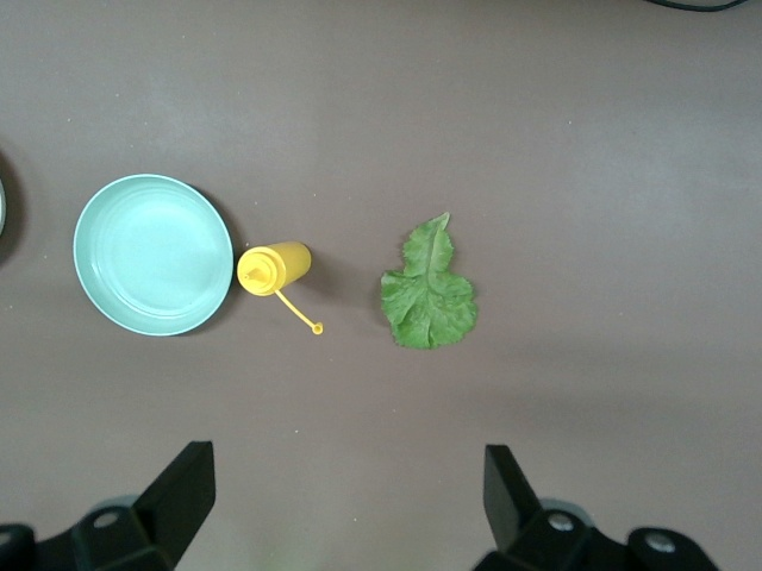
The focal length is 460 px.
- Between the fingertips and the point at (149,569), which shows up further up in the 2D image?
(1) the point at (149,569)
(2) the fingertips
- (2) the fingertips
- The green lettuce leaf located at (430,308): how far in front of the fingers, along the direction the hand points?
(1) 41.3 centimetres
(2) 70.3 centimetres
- (1) 41.3 centimetres
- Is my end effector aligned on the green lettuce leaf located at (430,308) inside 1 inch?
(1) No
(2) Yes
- (1) No
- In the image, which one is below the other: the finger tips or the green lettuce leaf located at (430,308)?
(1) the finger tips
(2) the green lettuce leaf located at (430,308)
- (1) the finger tips
